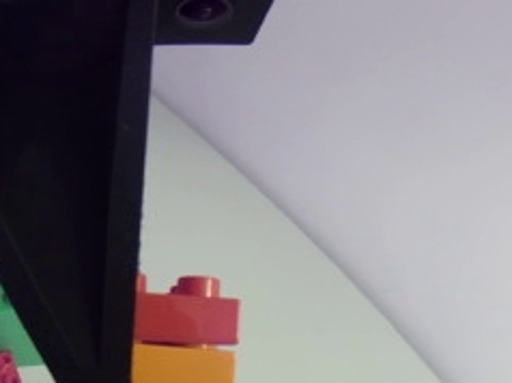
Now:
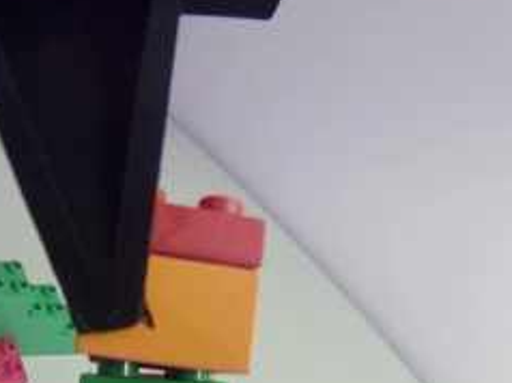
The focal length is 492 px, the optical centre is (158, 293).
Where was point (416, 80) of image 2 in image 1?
[414, 59]
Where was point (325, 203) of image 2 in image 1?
[327, 186]
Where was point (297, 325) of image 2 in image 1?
[302, 315]
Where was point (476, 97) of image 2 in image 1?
[477, 75]
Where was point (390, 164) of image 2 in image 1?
[391, 145]
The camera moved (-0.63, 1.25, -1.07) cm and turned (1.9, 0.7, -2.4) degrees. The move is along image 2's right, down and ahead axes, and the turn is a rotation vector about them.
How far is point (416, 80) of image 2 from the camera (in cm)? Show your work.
In image 1: (414, 59)
Lens distortion: too large to triangulate
Estimated depth ≈ 57.6 cm
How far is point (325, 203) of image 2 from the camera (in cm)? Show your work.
In image 1: (327, 186)
Lens distortion: too large to triangulate
Estimated depth ≈ 70.9 cm
